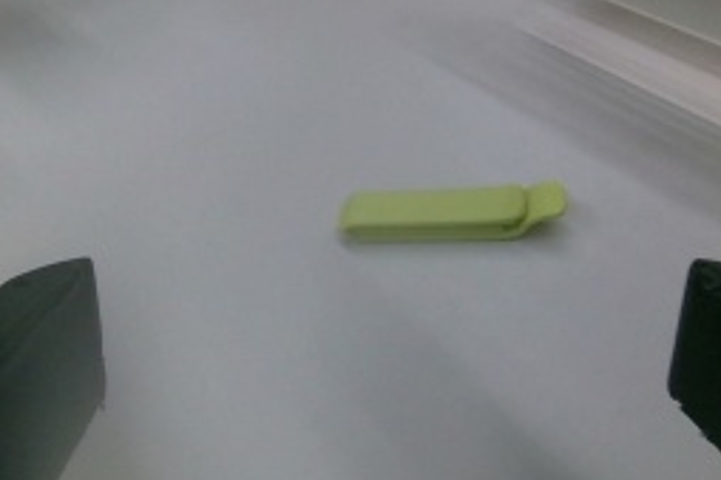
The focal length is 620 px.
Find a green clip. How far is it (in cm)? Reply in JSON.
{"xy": [455, 208], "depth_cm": 18.2}
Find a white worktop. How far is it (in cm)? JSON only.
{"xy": [197, 72], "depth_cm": 27.4}
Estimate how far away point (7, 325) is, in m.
0.073
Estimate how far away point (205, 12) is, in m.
0.306
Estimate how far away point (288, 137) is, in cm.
23.3
